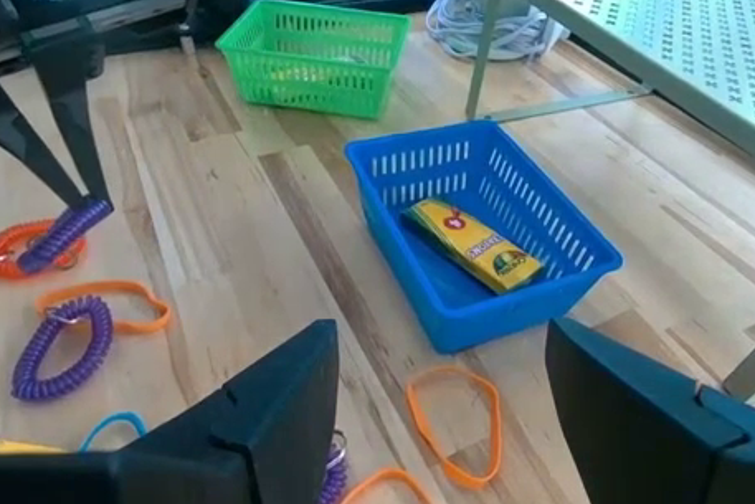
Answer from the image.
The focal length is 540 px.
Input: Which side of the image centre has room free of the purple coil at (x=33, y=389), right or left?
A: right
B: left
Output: A
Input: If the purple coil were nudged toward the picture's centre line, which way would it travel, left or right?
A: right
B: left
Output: A
